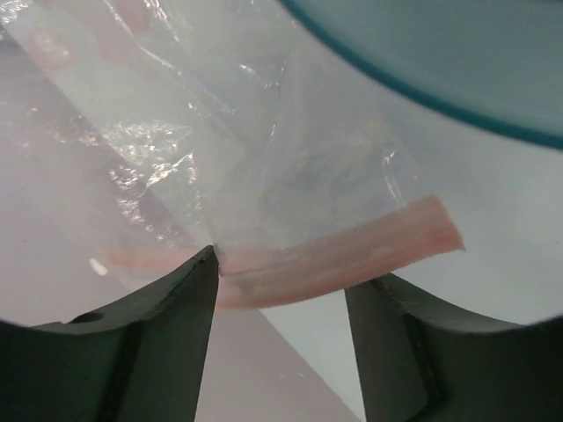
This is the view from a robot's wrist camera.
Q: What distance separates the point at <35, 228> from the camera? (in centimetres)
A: 27cm
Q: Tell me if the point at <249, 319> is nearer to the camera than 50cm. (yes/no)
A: yes
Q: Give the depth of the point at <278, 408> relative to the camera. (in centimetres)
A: 28cm
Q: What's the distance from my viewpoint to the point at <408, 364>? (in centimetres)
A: 7cm
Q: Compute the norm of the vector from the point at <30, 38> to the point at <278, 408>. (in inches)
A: 14in
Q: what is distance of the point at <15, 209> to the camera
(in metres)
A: 0.27m
